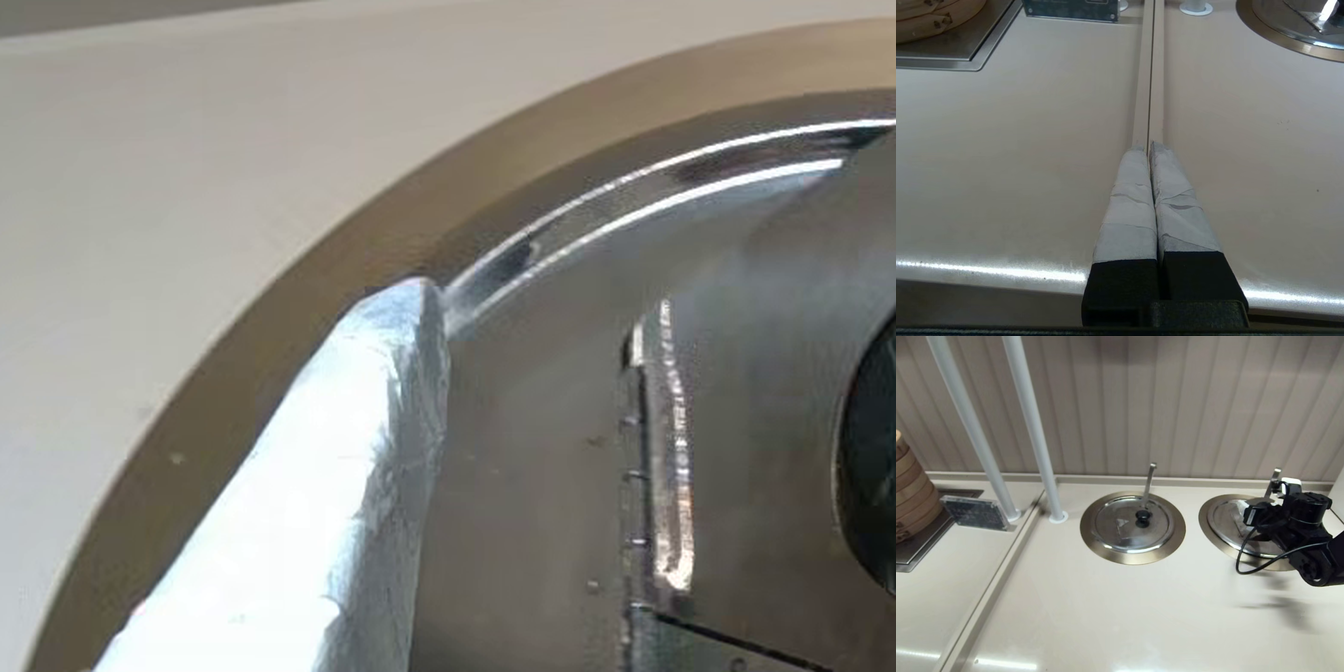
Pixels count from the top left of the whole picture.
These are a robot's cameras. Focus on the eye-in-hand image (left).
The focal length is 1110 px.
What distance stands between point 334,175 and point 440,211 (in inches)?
1.40

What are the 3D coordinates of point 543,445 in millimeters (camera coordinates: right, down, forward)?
(18, 19, 200)

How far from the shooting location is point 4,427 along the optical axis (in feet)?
0.796

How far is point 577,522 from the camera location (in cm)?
18.9

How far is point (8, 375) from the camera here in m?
0.251

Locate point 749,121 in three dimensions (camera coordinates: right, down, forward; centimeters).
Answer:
(6.3, -4.5, 22.6)

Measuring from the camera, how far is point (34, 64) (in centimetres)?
31.5

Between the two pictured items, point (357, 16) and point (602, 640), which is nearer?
point (602, 640)

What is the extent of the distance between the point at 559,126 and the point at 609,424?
76 millimetres

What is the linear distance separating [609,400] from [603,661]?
4.9cm

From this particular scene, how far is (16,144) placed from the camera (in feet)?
0.970

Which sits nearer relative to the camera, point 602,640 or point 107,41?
point 602,640

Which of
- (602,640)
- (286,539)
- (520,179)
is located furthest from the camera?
(520,179)

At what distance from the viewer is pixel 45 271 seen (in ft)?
0.873

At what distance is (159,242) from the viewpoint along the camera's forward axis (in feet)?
0.859

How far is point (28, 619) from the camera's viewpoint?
0.215 meters

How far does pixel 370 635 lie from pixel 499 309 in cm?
13.6
